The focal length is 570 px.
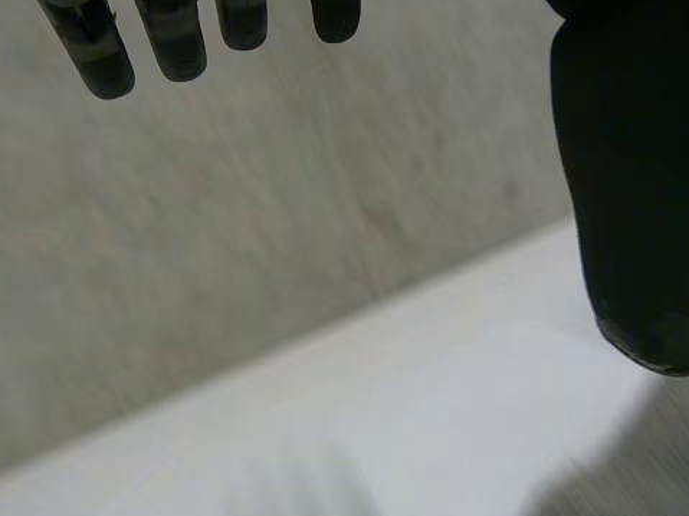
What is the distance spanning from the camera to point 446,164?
0.725m

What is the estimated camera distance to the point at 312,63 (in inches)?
25.79

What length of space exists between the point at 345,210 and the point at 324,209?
2.7cm

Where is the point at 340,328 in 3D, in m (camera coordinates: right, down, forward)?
(-0.005, 0.081, 0.653)

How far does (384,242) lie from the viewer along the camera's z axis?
0.714 m

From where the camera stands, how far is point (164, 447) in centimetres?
57.7

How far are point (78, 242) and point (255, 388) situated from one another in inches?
9.65

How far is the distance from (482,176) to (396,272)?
0.174 m

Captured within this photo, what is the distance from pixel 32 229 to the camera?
0.591m

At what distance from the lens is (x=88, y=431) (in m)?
0.635

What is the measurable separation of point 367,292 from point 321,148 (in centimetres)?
18.6

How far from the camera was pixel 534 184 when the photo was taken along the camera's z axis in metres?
0.768

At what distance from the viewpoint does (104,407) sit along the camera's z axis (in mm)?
637

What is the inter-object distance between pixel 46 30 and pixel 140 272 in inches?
10.33

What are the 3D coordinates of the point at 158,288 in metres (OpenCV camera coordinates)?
(-0.208, 0.034, 0.638)

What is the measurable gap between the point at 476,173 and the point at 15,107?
535mm

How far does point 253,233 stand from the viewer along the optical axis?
0.662m

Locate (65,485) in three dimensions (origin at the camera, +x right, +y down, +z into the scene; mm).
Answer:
(-285, 232, 580)
